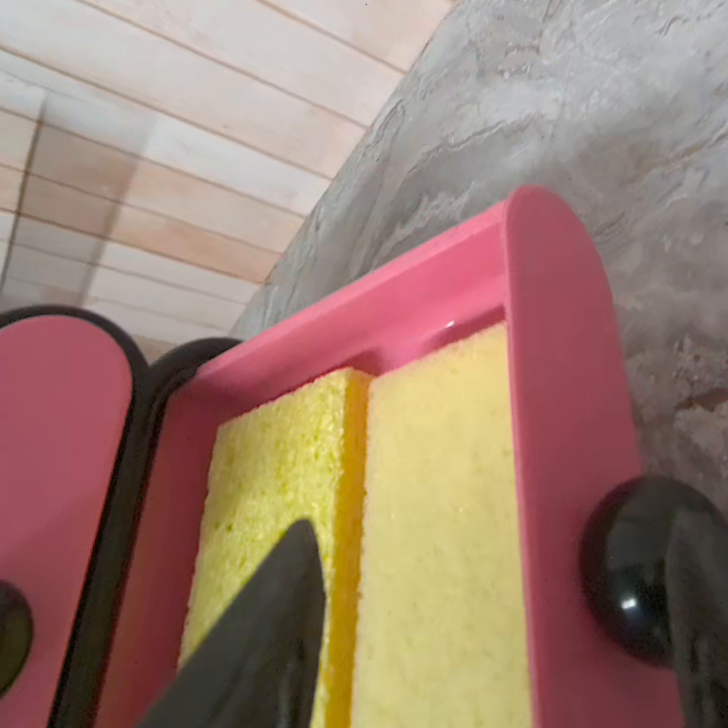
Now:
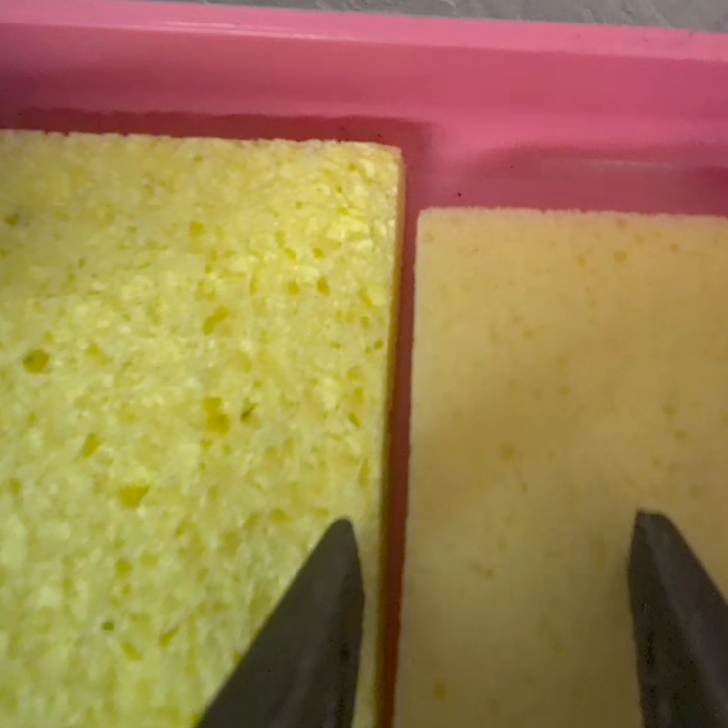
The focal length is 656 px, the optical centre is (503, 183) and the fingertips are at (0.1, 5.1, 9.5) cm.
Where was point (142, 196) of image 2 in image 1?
[261, 434]
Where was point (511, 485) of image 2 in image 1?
[403, 526]
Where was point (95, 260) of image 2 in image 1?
[247, 472]
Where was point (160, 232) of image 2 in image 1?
[266, 450]
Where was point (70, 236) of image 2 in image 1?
[241, 464]
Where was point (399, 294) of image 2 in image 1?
[348, 447]
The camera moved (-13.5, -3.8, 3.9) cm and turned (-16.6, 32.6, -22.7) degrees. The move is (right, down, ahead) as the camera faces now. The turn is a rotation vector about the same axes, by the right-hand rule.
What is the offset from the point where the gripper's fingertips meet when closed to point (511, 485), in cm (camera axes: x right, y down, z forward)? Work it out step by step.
Same point in image 1: (403, 526)
Lens distortion: small
Corrected for the turn = (403, 526) rotated by (16.6, -32.6, 22.7) degrees = (-160, 223)
Shift in x = -160 - 511 = -671 px
Pixels from centre = -160 - 503 = -663 px
Depth = (focal length * move right - pixels from centre * move ahead) / shift = (656 * (-13.5) - (-663) * 3.9) / (-671) = (-8856 - (-2585.7)) / (-671) = -6270.3 / (-671) = 9.3 cm
Right of the camera ~ 0.1 cm
Down from the camera ~ 4.0 cm
From the fingertips = (right, down, depth) - fingertips = (0.1, 4.0, 9.3) - (0.1, 5.1, 9.5) = (0.0, -1.1, -0.2) cm
If I closed now, would that point be between the fingertips? maybe
